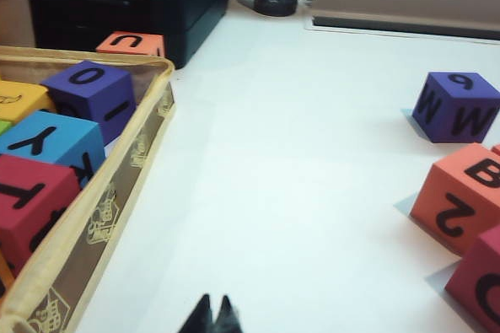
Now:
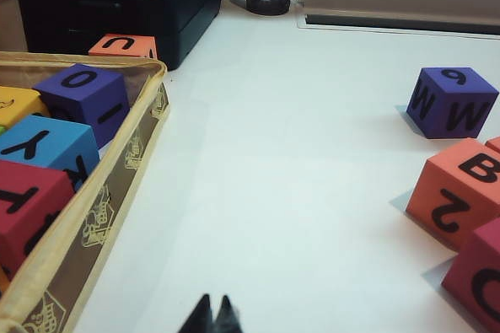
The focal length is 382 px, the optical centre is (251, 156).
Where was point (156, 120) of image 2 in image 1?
[162, 118]
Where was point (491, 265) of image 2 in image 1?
[496, 271]
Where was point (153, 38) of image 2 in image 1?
[160, 36]
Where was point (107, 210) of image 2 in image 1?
[112, 207]
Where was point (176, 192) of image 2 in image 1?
[181, 191]
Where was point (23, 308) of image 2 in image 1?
[28, 303]
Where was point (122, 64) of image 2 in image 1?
[130, 62]
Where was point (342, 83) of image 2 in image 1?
[348, 85]
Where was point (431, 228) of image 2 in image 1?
[435, 232]
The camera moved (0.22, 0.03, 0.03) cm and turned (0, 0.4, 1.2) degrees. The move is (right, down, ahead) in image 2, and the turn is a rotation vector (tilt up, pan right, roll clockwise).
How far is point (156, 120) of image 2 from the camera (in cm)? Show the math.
Same point in image 1: (162, 118)
Lens distortion: small
Corrected for the turn = (162, 118) rotated by (0, -0.4, -1.2) degrees = (158, 120)
Shift in x = 158 - 156 = 2 px, too small to triangulate
Estimated depth ~ 35.6 cm
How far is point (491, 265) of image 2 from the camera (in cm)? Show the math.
Same point in image 1: (496, 271)
Lens distortion: small
Corrected for the turn = (496, 271) rotated by (0, -0.4, -1.2) degrees = (495, 265)
Shift in x = 495 - 491 = 4 px, too small to triangulate
Estimated depth ~ 20.4 cm
